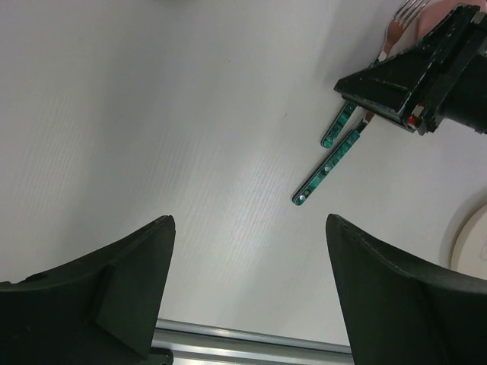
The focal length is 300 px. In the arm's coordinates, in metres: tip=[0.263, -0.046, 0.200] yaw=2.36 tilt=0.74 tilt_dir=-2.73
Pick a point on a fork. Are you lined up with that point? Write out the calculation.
Fork: at (398, 19)
Spot straight below the gripper: (196, 170)
Gap right in the image ~ 0.239 m
Gap up in the image ~ 0.170 m
Image right, in the arm's axes = (cos(yaw), sin(yaw)) = (cos(2.36), sin(2.36)) = (-0.710, 0.704)
Image up, in the arm's axes = (-sin(yaw), cos(yaw)) = (-0.704, -0.710)
Move = gap right * image right + gap up * image up = 0.239 * (-0.710, 0.704) + 0.170 * (-0.704, -0.710) = (-0.289, 0.048) m
Target = tip + move = (0.263, -0.046) + (-0.289, 0.048) = (-0.026, 0.002) m
Length of the move = sqrt((-0.289)**2 + 0.048**2) = 0.293 m
Lined up (within 0.02 m)? 0.293 >= 0.02, so no
